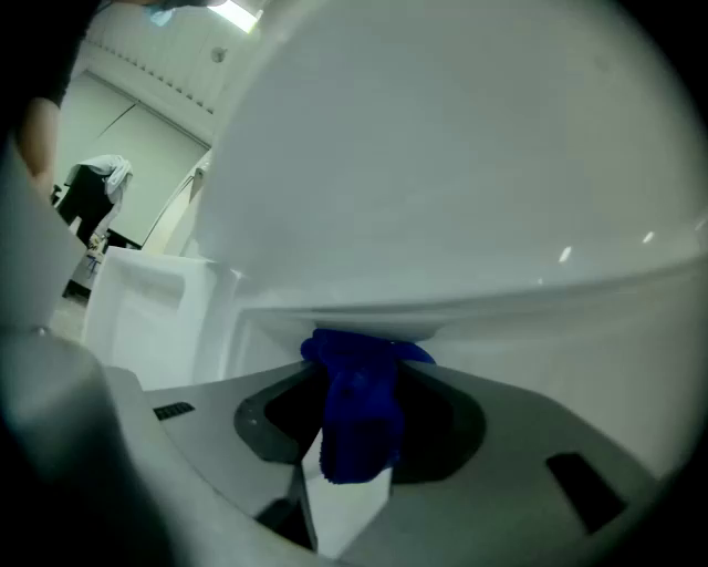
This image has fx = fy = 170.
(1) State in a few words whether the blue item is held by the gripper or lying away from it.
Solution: Held between the gripper's fingers
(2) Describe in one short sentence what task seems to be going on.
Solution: A gripper seems to be picking up or placing a blue cloth in a white container.
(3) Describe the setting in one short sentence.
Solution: It is an indoor room with pale walls and a bright ceiling light.
(4) does the blue cloth at column 356, row 403 sit further than 2.4 inches away from the lens
Solution: Yep
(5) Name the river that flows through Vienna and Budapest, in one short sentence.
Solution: The Danube flows through both Vienna and Budapest.
(6) How far does the camera sit from the surface at column 245, row 331? Round it.
Solution: About 4 inches
(7) Give the range difference of the surface at column 220, row 282 relative to the surface at column 207, row 361. Round it.
Solution: About 1 inch
